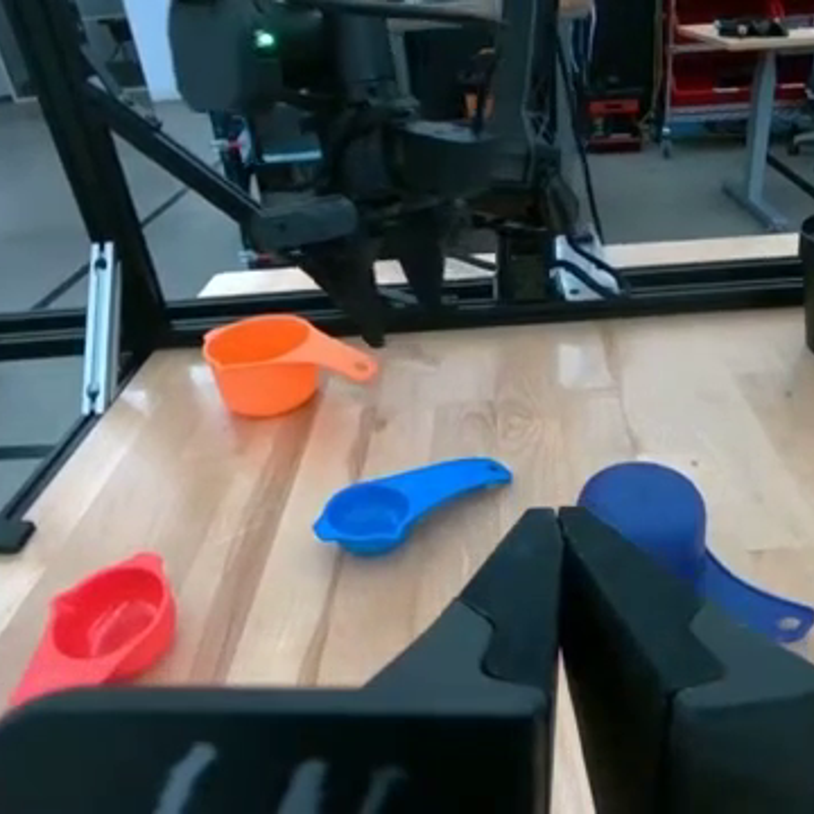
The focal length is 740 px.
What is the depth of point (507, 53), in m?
0.537
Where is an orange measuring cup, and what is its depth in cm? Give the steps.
Pixel: (267, 351)
Edge pixels: (217, 381), (337, 341)
Size in pixels = √((337 - 217)² + (381 - 341)²) = 126 px
Physical size ≈ 9.3 cm
Distance = focal length · physical size / size in pixels = 740 · 9.3 / 126 = 54.6 cm
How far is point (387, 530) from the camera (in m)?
0.419
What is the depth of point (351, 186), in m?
0.424
